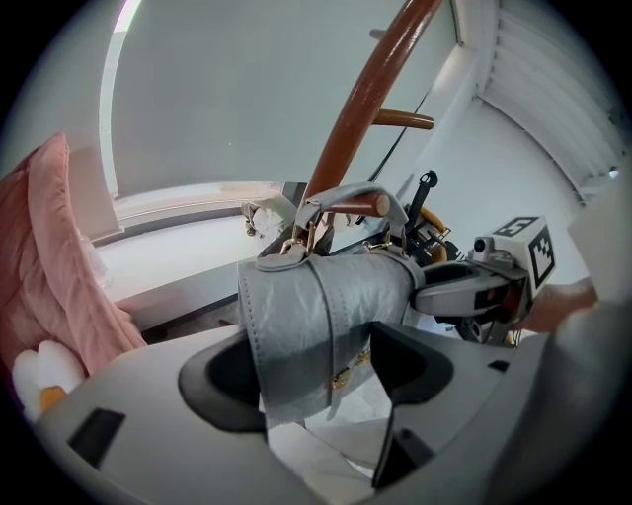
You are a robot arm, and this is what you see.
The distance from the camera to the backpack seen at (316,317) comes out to 9 cm.
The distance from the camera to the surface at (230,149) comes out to 41 cm.
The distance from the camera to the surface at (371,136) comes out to 87 cm.
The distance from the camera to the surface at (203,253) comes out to 52 cm.
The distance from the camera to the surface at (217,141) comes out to 36 cm.
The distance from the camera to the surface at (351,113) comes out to 11 cm.
